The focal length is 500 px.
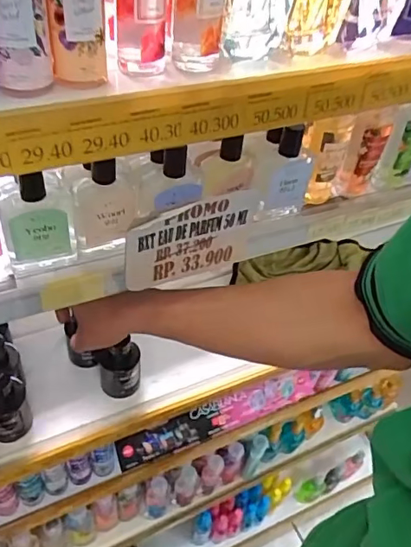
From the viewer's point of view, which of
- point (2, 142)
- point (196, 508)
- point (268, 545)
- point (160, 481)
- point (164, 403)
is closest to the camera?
point (2, 142)

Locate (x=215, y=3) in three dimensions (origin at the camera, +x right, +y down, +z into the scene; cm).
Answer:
(0.7, -18.7, 34.1)

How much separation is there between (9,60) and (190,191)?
0.199 metres

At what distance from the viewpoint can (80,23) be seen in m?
0.305

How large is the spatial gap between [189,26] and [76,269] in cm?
22.2

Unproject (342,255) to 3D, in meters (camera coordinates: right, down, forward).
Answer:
(0.224, -0.031, 0.838)

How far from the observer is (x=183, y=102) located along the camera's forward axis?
322 millimetres

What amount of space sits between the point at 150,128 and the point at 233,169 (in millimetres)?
176

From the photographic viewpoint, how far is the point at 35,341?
0.671 meters

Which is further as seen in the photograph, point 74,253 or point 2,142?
point 74,253

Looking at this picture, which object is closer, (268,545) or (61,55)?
(61,55)

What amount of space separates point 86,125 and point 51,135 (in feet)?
0.073

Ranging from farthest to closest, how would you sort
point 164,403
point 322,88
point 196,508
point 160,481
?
point 196,508, point 160,481, point 164,403, point 322,88

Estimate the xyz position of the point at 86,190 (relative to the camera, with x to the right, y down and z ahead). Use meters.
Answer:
(-0.105, -0.073, 0.435)

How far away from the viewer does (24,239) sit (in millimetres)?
430

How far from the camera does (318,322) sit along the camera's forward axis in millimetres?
425

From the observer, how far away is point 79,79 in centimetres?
33.0

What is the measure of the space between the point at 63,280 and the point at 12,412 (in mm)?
205

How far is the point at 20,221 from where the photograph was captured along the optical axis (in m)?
0.416

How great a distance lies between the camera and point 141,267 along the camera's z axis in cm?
46.5

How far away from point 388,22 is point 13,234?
36.4 centimetres

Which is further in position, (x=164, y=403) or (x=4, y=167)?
(x=164, y=403)

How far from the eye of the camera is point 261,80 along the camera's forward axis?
0.339m
